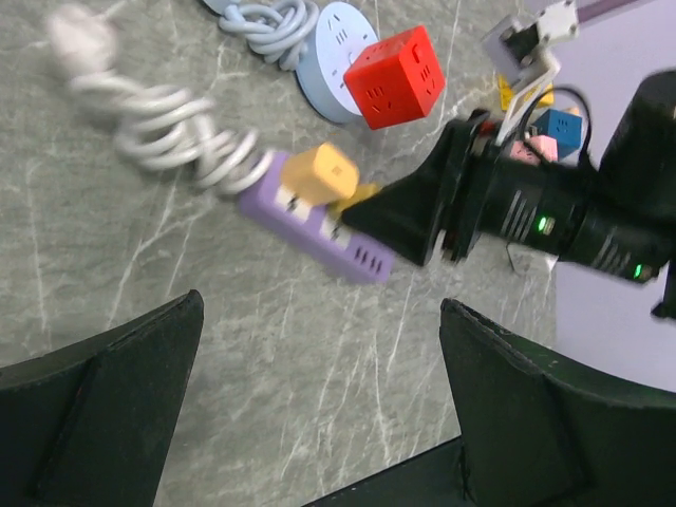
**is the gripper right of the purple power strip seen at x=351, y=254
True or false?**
False

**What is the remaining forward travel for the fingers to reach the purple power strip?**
15.2 centimetres

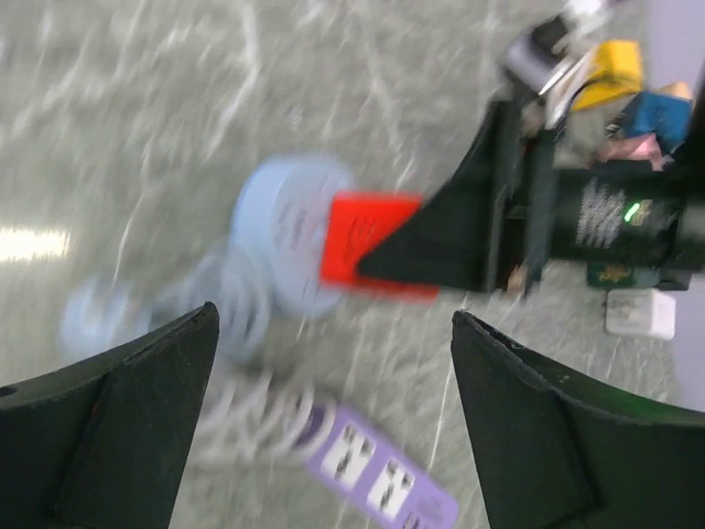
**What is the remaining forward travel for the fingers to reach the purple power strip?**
1.1 centimetres

